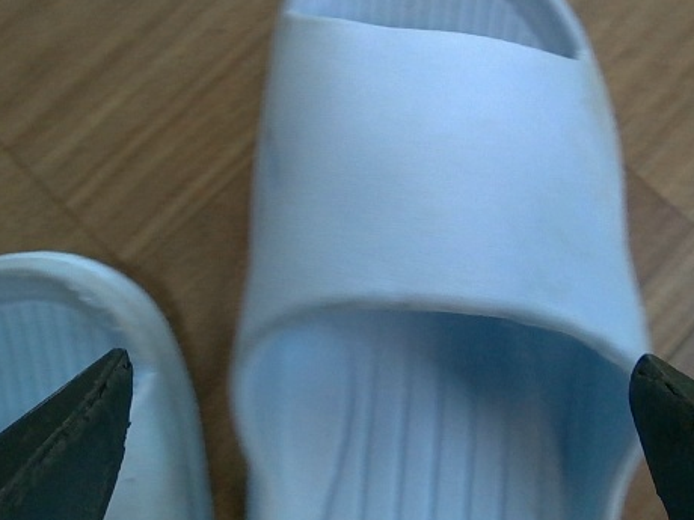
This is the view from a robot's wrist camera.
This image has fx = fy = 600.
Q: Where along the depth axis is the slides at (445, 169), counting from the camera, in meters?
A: Roughly 0.116 meters.
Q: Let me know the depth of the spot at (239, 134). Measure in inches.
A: Roughly 6.8 inches from the viewpoint.
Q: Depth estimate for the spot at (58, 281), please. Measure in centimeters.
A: The camera is 14.0 centimeters from the spot at (58, 281).
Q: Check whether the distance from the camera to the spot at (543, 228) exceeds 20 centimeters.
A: no
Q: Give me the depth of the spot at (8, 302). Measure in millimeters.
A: 142 millimeters or so.
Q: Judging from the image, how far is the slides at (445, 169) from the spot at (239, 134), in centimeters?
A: 7.8 centimeters
